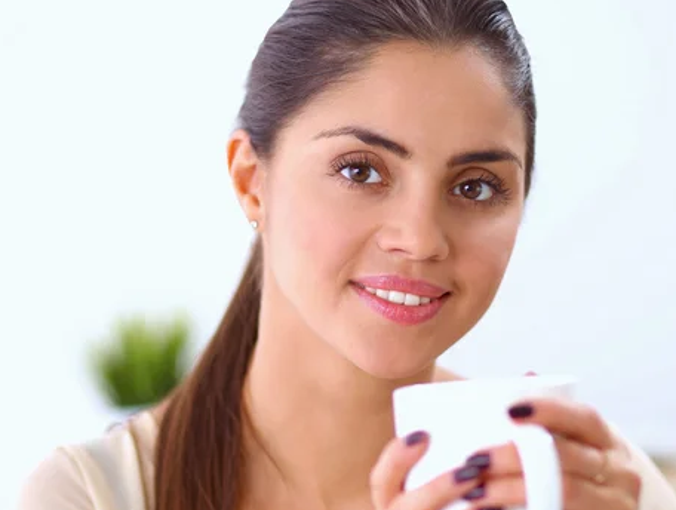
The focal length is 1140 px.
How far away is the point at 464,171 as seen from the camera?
3.69 ft

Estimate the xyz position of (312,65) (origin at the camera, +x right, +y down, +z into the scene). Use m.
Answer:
(-0.03, -0.20, 1.23)

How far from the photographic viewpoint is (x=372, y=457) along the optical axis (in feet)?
4.46

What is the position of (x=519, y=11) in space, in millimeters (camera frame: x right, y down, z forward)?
(484, -650, 3062)

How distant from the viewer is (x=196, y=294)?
3.02 metres

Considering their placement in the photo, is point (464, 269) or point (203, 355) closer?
point (464, 269)

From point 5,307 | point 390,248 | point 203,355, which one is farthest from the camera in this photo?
point 5,307

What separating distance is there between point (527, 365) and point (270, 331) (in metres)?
1.93

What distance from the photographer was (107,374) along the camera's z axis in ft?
8.94

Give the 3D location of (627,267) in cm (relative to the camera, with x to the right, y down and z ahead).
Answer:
(82, 4, 321)

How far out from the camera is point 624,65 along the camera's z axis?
3.20 metres

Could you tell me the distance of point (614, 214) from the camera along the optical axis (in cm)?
321

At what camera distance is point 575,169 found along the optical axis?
3.18 meters

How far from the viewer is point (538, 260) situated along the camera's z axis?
3.20 meters

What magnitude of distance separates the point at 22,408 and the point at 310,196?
6.63 feet

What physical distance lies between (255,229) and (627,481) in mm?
592

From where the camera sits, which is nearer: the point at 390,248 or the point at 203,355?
the point at 390,248

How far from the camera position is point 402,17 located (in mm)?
1175

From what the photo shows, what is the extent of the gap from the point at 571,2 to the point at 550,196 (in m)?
0.53

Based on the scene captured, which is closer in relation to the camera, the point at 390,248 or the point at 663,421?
the point at 390,248

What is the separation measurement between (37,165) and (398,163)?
2.05 metres

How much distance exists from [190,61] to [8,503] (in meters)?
1.26

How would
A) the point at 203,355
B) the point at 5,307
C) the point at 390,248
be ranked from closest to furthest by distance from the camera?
the point at 390,248 → the point at 203,355 → the point at 5,307
